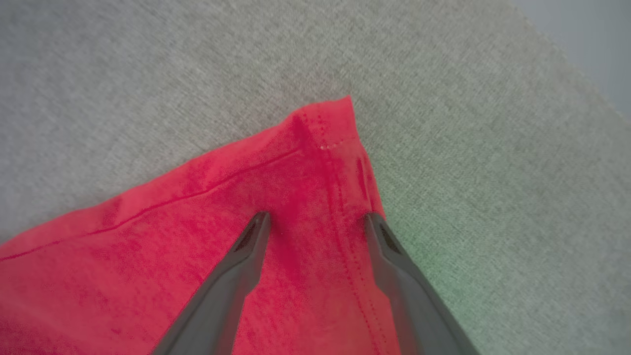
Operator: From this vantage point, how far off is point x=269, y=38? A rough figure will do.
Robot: Roughly 11 centimeters
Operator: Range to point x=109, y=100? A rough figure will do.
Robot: Roughly 12 centimeters
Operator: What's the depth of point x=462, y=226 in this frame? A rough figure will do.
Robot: Roughly 12 centimeters
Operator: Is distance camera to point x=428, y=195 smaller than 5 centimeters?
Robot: Nope
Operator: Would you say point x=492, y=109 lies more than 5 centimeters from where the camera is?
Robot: Yep
